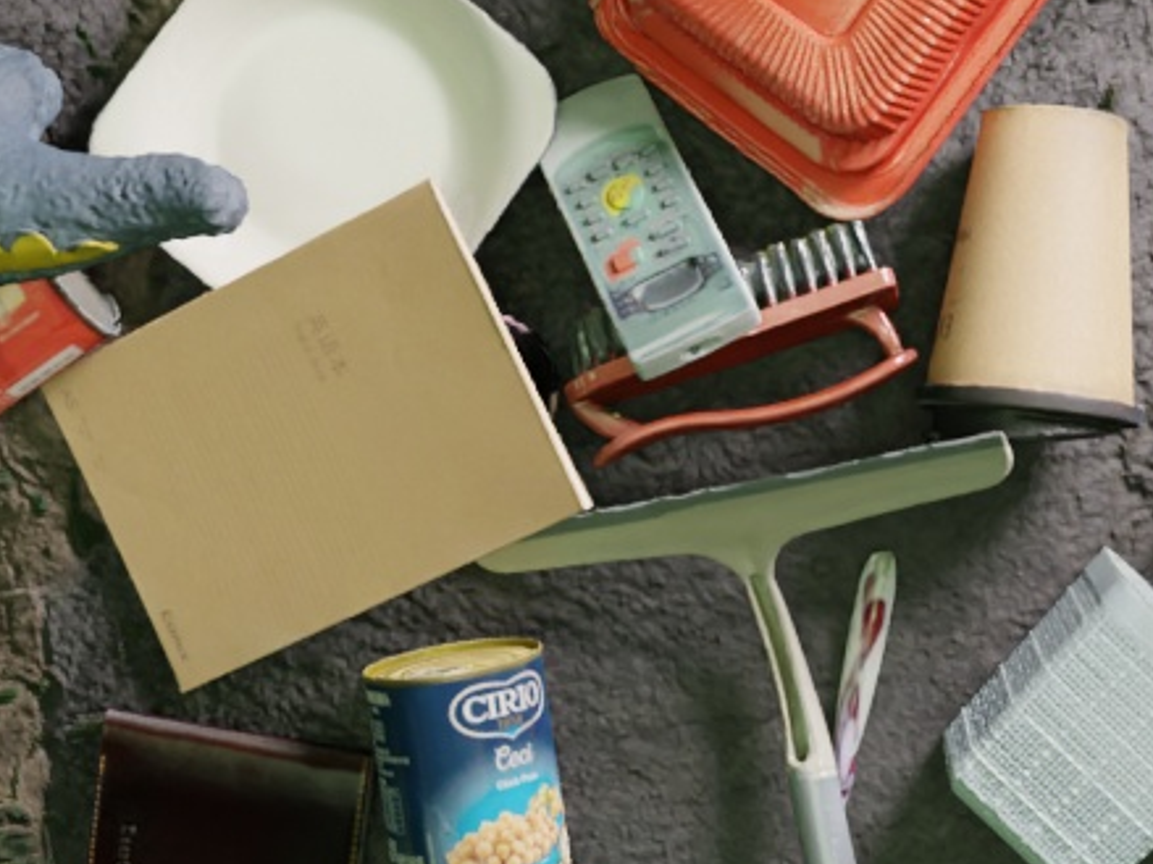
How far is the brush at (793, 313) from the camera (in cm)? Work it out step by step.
Edges: (577, 418), (896, 273)
True span across the view ≈ 14.6 cm
Span in the image = √((896 − 577)² + (418 − 273)²) = 350 px
Focal length ≈ 2410 px
Distance = focal length × true span / span in the image = 2410 × 14.6 / 350 = 100.5 cm
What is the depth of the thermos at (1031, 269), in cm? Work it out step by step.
Edges: (1031, 103), (1031, 436)
True span across the view ≈ 13.7 cm
Span in the image = 436 − 103 = 333 px
Distance = focal length × true span / span in the image = 2410 × 13.7 / 333 = 99.2 cm
